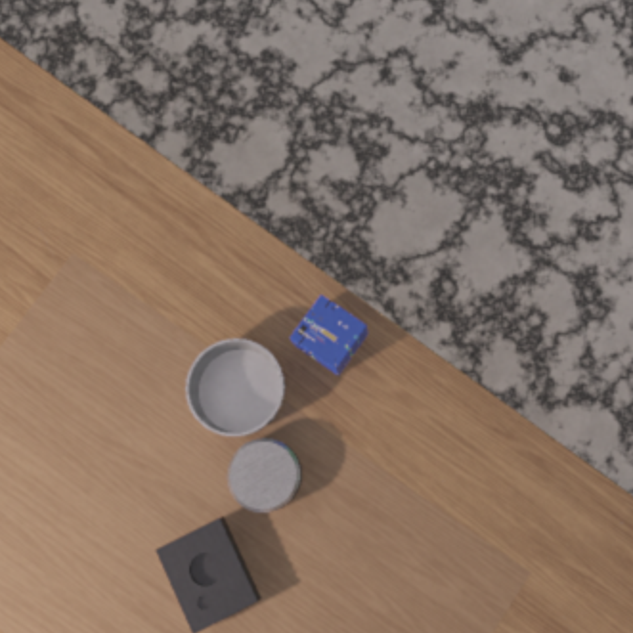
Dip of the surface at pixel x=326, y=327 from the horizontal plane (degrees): 0 deg
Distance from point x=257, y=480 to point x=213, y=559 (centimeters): 10.3 centimetres
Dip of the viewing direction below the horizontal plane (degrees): 79 deg
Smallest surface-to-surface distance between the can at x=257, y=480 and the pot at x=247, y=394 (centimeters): 0.8 centimetres
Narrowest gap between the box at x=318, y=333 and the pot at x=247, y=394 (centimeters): 2.8 centimetres
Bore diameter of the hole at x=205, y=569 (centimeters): 3.7 centimetres
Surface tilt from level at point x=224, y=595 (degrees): 0 deg
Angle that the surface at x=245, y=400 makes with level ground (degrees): 0 deg
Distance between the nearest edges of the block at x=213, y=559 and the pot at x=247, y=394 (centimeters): 9.3 centimetres
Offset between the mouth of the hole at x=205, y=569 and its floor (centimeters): 1.0 centimetres
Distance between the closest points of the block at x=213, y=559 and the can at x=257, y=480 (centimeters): 2.6 centimetres
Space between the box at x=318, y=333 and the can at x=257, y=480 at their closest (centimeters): 10.3 centimetres
